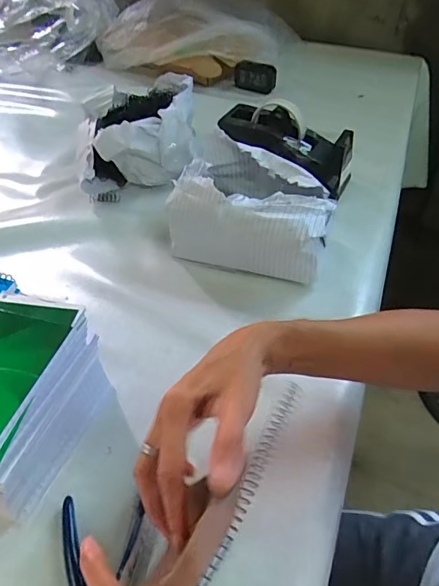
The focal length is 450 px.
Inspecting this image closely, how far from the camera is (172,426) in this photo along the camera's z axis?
0.311 m

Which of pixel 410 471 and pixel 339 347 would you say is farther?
pixel 410 471

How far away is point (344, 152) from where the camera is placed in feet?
2.092

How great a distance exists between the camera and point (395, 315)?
0.399m

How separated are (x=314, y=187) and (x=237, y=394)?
32.4cm

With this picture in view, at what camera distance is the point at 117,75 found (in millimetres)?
1038

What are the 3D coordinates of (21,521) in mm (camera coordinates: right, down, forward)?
(-159, 182, 386)

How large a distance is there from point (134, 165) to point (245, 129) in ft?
0.577

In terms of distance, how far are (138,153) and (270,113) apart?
0.679 feet

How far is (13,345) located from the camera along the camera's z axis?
13.94 inches

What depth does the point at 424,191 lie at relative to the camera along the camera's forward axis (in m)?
1.418

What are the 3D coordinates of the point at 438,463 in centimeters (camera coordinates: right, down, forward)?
(63.4, 48.8, 133.2)

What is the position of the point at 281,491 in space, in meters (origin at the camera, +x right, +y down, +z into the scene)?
(0.053, 0.165, 0.393)

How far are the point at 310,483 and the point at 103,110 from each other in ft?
1.916

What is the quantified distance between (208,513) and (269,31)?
1112mm

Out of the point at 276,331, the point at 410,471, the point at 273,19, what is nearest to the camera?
the point at 276,331

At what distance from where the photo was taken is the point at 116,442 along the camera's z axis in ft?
1.405

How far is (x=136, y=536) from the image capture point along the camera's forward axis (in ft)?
1.180

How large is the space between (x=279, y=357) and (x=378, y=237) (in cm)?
34.8

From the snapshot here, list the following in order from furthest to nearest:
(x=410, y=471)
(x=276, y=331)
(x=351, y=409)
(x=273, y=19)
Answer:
(x=410, y=471) > (x=273, y=19) > (x=351, y=409) > (x=276, y=331)

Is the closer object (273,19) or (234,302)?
(234,302)

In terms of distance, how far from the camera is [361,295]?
54.8cm

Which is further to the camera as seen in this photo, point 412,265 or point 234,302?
point 412,265
